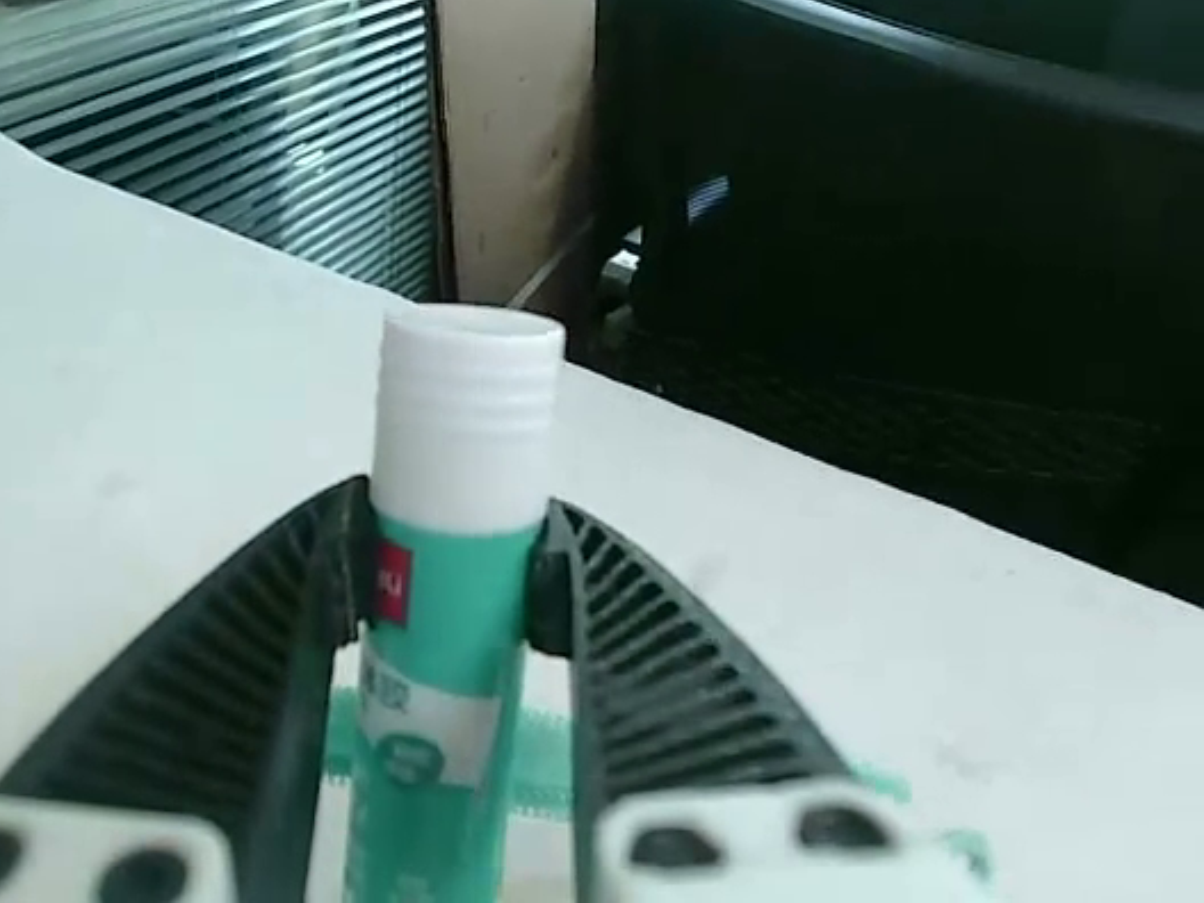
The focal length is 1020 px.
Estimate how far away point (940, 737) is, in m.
0.36
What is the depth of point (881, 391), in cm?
67.1
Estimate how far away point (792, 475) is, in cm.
46.6
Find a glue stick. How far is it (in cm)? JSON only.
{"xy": [425, 657], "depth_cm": 13.2}
